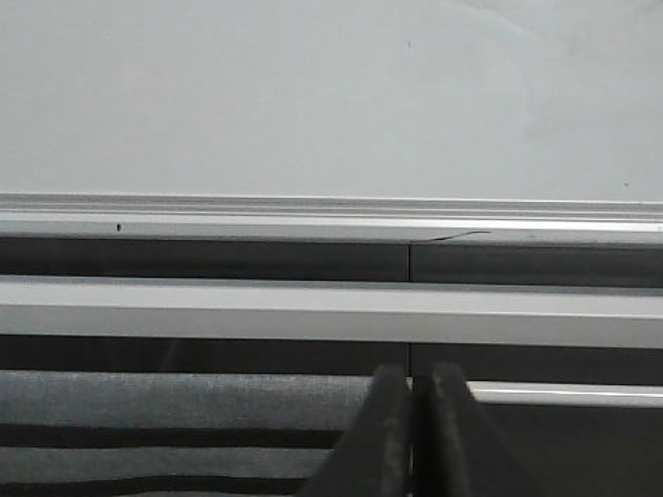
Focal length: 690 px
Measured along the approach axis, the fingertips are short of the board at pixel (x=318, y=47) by 145 mm.
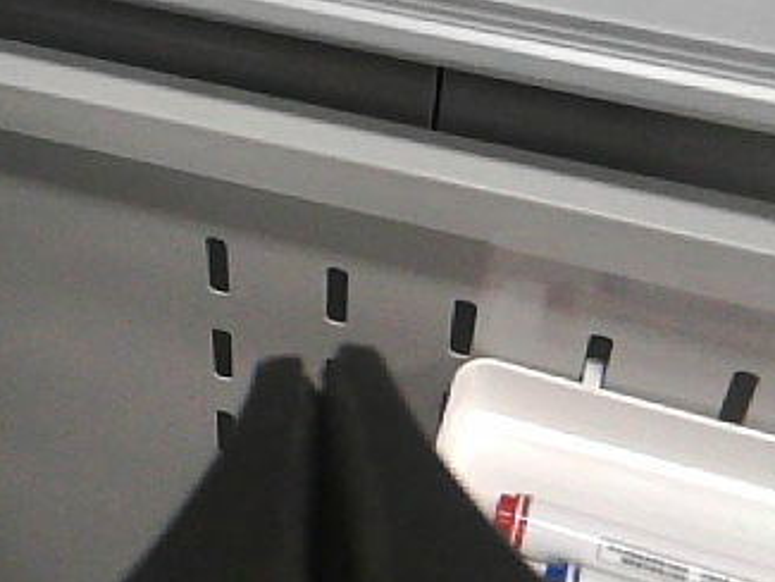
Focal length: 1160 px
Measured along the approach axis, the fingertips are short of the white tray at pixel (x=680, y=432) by 196 mm.
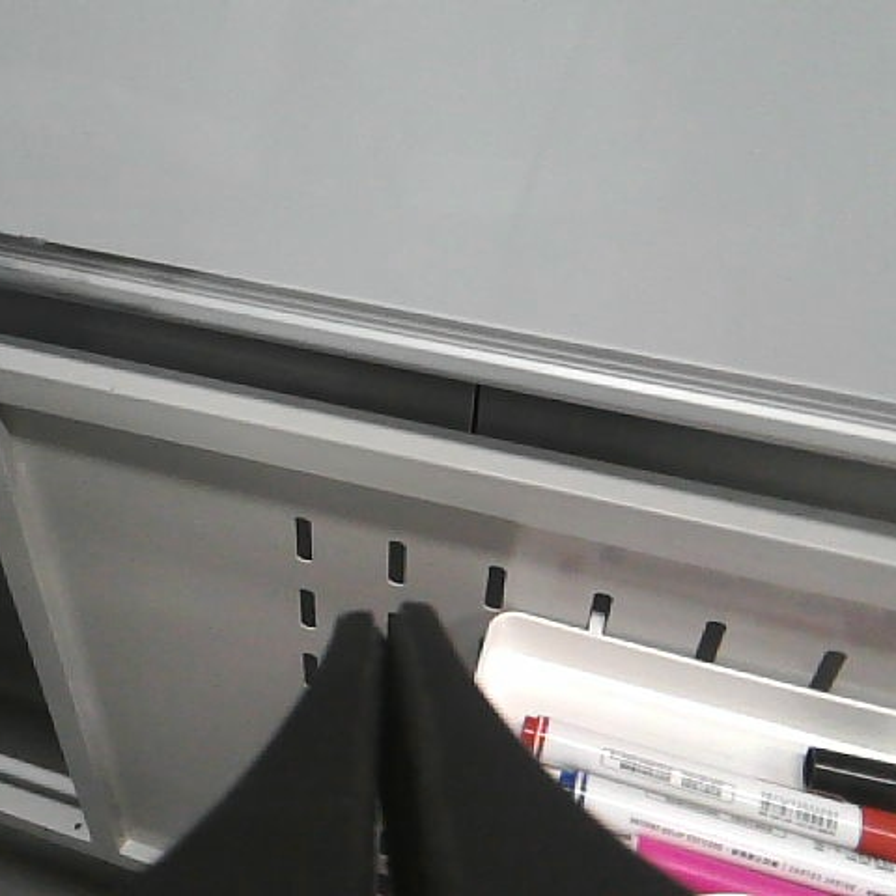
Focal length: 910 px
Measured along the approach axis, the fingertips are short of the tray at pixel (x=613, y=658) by 202 mm.
